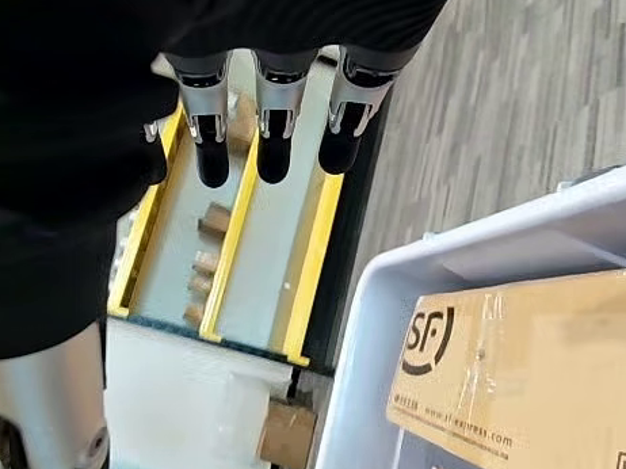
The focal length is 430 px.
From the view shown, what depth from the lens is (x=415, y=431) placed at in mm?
342

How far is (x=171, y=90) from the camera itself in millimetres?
65

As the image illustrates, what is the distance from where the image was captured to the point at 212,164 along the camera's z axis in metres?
0.175

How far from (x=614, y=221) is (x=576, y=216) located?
0.049 feet

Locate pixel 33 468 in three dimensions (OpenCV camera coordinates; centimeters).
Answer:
(-7.1, 6.0, 9.8)

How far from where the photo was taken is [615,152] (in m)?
0.692

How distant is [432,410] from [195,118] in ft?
0.911

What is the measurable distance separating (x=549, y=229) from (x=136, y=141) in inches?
9.57

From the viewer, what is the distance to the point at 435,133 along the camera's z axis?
1154 millimetres

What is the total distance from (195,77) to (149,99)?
82 mm

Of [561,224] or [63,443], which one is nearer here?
[63,443]

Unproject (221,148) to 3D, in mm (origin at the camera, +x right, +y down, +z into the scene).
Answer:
(-37, -35, 172)

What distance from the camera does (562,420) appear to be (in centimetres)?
23.6

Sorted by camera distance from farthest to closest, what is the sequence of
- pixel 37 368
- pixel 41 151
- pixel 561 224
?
pixel 561 224 → pixel 37 368 → pixel 41 151

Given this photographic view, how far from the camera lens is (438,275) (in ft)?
1.241

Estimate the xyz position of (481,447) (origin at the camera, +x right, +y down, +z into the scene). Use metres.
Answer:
(0.103, 0.133, 0.277)

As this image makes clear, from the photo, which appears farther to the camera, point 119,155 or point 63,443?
point 63,443

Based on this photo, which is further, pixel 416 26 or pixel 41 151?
pixel 416 26

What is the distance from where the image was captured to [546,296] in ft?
0.896

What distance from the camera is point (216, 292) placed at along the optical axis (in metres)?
1.384

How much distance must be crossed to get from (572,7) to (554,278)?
2.688ft

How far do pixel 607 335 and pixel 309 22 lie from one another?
224mm

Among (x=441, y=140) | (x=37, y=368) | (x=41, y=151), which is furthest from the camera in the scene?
(x=441, y=140)
